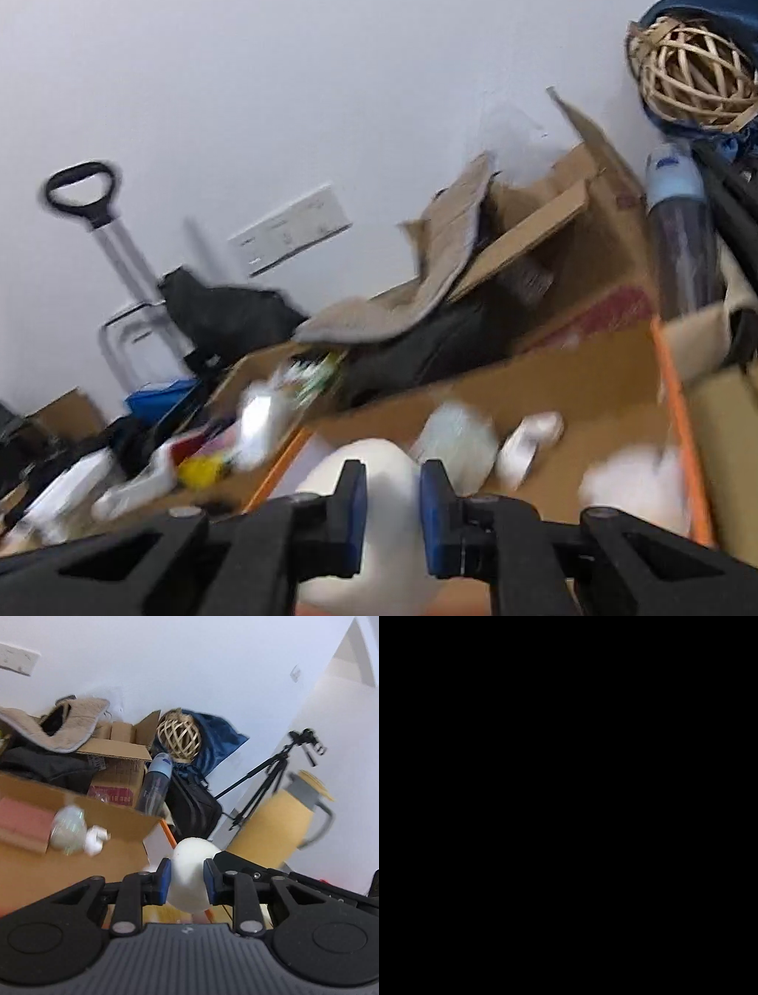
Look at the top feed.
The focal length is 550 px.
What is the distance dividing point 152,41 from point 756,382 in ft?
3.725

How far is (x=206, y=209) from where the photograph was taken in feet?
3.553

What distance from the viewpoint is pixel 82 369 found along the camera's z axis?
1358mm

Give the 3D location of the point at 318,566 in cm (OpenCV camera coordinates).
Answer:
(-1.1, 4.6, 8.9)

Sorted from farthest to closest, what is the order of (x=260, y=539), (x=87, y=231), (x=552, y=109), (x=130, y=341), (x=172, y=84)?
1. (x=130, y=341)
2. (x=87, y=231)
3. (x=172, y=84)
4. (x=552, y=109)
5. (x=260, y=539)

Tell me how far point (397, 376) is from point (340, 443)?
0.081 meters

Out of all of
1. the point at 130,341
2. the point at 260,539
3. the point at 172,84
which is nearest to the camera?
the point at 260,539

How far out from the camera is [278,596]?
0.063m

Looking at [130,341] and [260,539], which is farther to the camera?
[130,341]

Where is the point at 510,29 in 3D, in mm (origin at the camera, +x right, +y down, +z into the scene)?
(211, -459, 802)

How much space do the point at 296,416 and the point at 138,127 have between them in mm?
828

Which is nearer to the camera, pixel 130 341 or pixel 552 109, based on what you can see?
pixel 552 109

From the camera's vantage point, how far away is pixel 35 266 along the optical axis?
1.260 metres

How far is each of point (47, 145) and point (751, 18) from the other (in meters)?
1.408

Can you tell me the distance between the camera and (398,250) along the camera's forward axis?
101.6cm

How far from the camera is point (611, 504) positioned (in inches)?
10.04

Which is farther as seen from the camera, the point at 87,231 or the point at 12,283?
the point at 12,283

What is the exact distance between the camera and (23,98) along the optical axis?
1.072 metres

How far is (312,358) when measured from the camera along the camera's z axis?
744mm

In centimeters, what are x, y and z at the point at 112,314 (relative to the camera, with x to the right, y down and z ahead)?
(-66.2, 0.9, 125.4)

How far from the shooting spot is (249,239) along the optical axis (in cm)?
108.7

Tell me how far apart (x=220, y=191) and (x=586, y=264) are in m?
0.767

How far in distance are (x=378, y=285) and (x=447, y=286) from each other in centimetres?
51.9
